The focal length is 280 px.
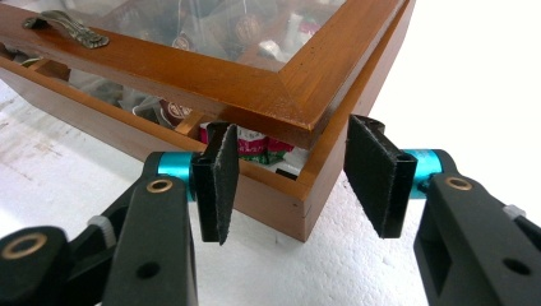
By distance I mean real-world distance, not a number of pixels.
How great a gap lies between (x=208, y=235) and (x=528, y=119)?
0.676 feet

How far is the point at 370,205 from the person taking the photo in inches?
3.59

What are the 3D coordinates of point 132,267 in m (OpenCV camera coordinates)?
(-0.024, 0.020, 0.048)

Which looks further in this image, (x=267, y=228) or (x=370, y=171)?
(x=267, y=228)

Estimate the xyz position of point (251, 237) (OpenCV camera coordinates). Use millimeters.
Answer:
(-10, 45, 147)

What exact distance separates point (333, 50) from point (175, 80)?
2.51 inches

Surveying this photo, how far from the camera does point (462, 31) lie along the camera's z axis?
9.09 inches

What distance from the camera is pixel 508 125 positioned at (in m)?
0.17

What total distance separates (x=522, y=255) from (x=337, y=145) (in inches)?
2.61

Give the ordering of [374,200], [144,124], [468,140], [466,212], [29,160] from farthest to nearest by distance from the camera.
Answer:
[29,160]
[468,140]
[144,124]
[374,200]
[466,212]

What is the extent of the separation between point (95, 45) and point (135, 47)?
0.02 metres

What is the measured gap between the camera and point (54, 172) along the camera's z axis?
189 mm

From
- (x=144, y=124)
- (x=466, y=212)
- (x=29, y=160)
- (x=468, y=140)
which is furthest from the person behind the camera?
(x=29, y=160)

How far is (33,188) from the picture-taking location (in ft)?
0.60

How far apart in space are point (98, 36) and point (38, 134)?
0.412ft

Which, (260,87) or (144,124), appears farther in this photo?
(144,124)

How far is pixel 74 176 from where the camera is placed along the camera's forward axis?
7.27 inches

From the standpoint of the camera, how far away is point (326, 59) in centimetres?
10.8

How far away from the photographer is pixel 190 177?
0.08m

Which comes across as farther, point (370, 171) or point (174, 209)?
point (370, 171)

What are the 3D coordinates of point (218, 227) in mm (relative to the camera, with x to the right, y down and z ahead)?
(-15, 22, 81)

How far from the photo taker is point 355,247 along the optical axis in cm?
13.8

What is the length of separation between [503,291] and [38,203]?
0.746ft
